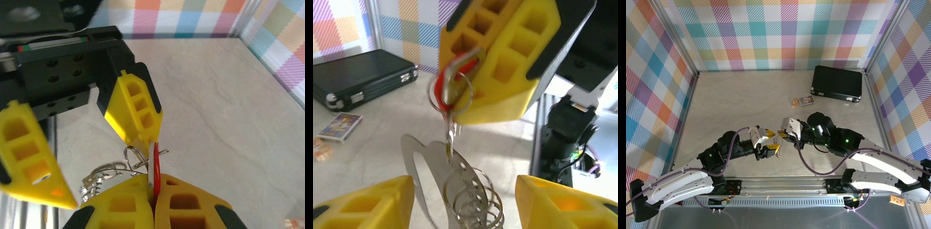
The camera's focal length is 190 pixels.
Is pixel x=499, y=46 more than 200 millimetres from where the picture was taken? Answer yes or no.
No
From the camera's viewpoint, is pixel x=503, y=170 closer in than pixel x=535, y=200? Answer yes or no.
No
Pixel x=600, y=53 — depth in millimetres? Tell me briefly.
About 103 millimetres from the camera.
the depth at pixel x=419, y=9 in millimetres? Tell me briefly.
The depth is 714 millimetres.
Would pixel x=526, y=202 be more than 200 millimetres from the camera in this shot? Answer yes or no.
No
Estimate the camera's range to pixel x=493, y=7. Answer in millimetres. Tell me briefly.
The depth is 87 millimetres.
